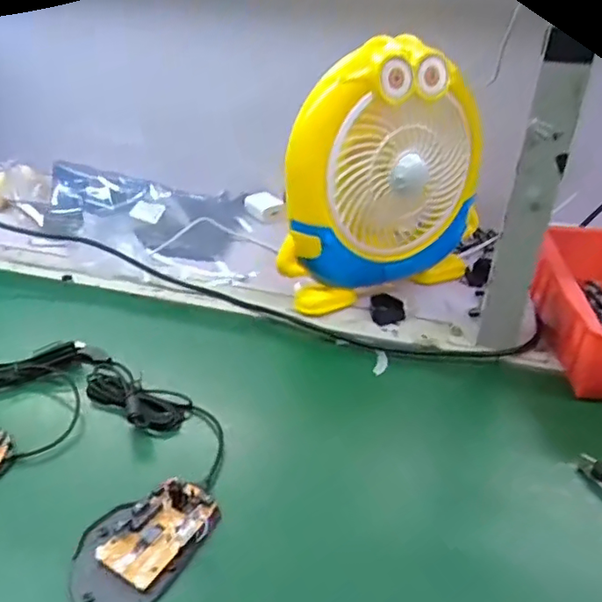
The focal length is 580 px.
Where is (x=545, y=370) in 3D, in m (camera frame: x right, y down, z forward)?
(0.234, 0.067, 0.558)

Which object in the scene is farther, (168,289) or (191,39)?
(191,39)

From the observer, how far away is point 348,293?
652mm

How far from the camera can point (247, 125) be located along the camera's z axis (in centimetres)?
97.4

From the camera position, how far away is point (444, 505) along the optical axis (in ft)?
1.70

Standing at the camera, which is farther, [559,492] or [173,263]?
[173,263]

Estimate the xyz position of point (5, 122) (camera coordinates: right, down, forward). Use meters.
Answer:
(-0.507, -0.306, 1.001)

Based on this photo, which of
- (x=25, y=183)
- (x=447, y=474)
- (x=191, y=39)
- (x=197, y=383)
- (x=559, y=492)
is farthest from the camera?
(x=191, y=39)

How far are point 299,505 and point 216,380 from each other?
0.16 m

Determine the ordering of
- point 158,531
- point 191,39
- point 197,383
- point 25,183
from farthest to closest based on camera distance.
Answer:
1. point 191,39
2. point 25,183
3. point 197,383
4. point 158,531

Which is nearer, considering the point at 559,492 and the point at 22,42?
the point at 559,492

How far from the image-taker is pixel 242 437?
62.2 centimetres

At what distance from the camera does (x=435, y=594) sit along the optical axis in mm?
528

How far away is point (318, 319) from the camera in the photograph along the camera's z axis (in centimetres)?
63.6

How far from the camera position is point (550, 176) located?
0.49 m

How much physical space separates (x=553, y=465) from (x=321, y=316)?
0.904 feet

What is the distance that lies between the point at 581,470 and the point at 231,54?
2.603 ft

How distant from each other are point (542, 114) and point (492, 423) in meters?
0.26

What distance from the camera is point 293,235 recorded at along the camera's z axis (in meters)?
0.61

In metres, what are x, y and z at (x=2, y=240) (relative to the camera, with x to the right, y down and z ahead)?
(-0.397, -0.081, 0.776)

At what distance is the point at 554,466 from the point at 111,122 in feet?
2.96

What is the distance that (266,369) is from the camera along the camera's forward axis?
0.61 metres

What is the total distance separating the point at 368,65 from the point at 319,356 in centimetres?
28.5
